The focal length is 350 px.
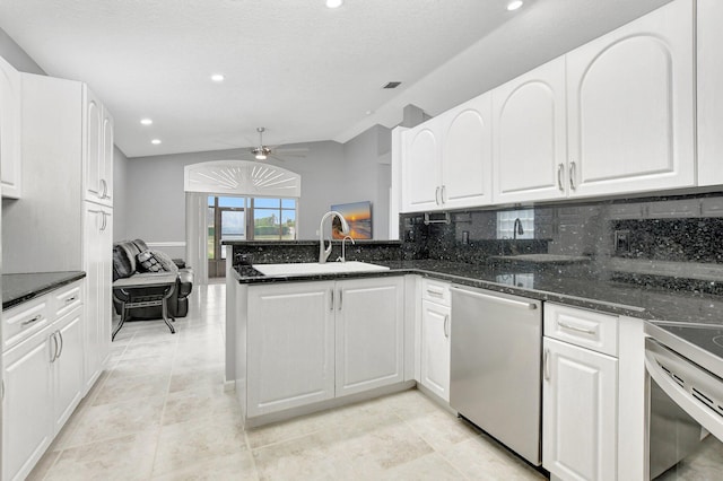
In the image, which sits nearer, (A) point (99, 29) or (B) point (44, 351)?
(B) point (44, 351)

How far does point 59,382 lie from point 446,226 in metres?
2.73

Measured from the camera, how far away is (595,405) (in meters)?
1.32

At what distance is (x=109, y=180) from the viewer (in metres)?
2.71

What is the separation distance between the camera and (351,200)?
8258 millimetres

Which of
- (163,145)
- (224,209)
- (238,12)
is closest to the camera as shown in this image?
(238,12)

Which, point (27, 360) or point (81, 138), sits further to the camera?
point (81, 138)

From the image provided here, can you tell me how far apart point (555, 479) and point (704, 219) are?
51.2 inches

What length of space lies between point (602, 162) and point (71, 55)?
3985 millimetres

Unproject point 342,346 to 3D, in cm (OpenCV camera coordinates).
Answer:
(-11, 65, 216)

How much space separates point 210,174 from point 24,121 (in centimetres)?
609

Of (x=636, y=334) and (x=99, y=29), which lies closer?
(x=636, y=334)

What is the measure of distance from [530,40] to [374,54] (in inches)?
56.5

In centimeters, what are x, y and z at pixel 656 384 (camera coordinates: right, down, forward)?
(91, 45, 108)

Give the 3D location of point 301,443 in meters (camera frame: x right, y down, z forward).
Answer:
(-0.32, 1.08, 1.86)

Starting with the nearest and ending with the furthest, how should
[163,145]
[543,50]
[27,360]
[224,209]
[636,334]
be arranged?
[636,334] → [27,360] → [543,50] → [163,145] → [224,209]

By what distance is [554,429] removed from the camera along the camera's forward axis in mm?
1473

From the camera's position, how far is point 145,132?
5656 mm

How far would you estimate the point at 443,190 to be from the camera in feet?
8.41

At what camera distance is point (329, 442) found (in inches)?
73.5

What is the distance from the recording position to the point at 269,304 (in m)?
1.94

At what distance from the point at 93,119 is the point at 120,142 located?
14.9ft

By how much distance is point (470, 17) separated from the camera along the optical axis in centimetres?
282
